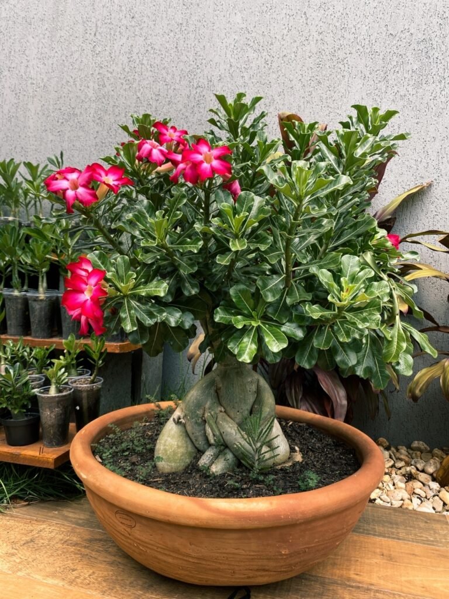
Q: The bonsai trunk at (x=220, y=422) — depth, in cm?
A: About 114 centimeters.
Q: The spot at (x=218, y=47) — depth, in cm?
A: About 186 centimeters.
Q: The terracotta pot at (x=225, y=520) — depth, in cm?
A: About 92 centimeters.
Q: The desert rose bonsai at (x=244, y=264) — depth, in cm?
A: About 105 centimeters.
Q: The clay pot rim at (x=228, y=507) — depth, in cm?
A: About 92 centimeters.
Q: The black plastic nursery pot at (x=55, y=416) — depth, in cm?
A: About 136 centimeters.
